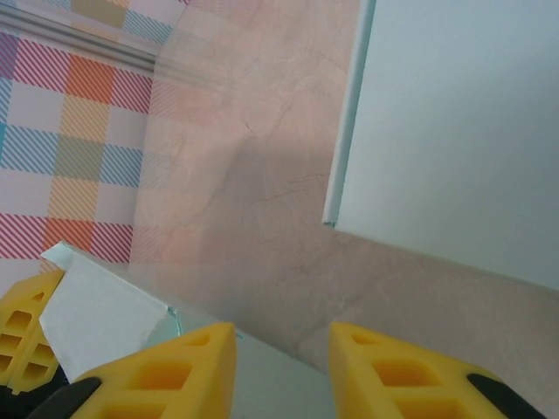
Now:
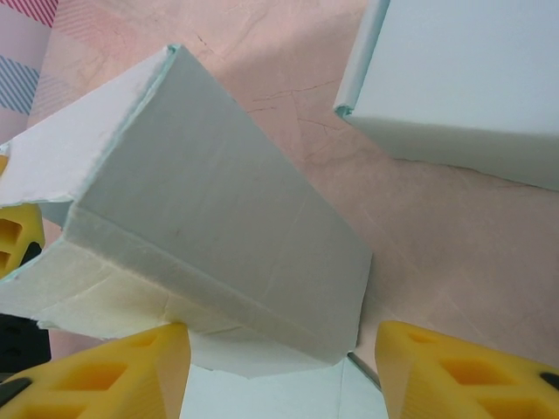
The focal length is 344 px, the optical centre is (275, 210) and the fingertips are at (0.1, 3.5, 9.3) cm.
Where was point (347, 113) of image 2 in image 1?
[333, 227]
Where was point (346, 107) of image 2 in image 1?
[331, 223]
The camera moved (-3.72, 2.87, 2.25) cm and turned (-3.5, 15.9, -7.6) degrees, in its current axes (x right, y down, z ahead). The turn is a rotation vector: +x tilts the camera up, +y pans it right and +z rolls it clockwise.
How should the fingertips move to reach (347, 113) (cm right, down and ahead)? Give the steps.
In image 1: (333, 227)
Lens distortion: small
Corrected for the turn = (333, 227) rotated by (3.5, -15.9, 7.6) degrees = (236, 207)
Shift in x = 236 - 347 = -111 px
Pixels from centre = 236 - 275 = -39 px
Depth = (focal length · move right - pixels from centre · move ahead) / shift = (344 · (-3.72) - (-39) · 2.25) / (-111) = (-1279.68 - (-87.75)) / (-111) = -1191.93 / (-111) = 10.7 cm
Right of the camera = (x - centre x) · depth / focal length = (347 - 275) · 10.7 / 344 = 2.2 cm
Down from the camera = (y - centre y) · depth / focal length = (113 - 210) · 10.7 / 344 = -3.0 cm
Offset = (right, down, depth) - fingertips = (2.2, -3.0, 10.7) - (0.1, 3.5, 9.3) = (2.1, -6.5, 1.4) cm
If I closed now, would that point be between the fingertips? no
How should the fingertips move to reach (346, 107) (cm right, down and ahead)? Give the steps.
In image 1: (331, 223)
Lens distortion: small
Corrected for the turn = (331, 223) rotated by (3.5, -15.9, 7.6) degrees = (234, 203)
Shift in x = 234 - 346 = -112 px
Pixels from centre = 234 - 275 = -41 px
Depth = (focal length · move right - pixels from centre · move ahead) / shift = (344 · (-3.72) - (-41) · 2.25) / (-112) = (-1279.68 - (-92.25)) / (-112) = -1187.43 / (-112) = 10.6 cm
Right of the camera = (x - centre x) · depth / focal length = (346 - 275) · 10.6 / 344 = 2.2 cm
Down from the camera = (y - centre y) · depth / focal length = (107 - 210) · 10.6 / 344 = -3.2 cm
Offset = (right, down, depth) - fingertips = (2.2, -3.2, 10.6) - (0.1, 3.5, 9.3) = (2.1, -6.7, 1.3) cm
If I closed now, would that point be between the fingertips? no
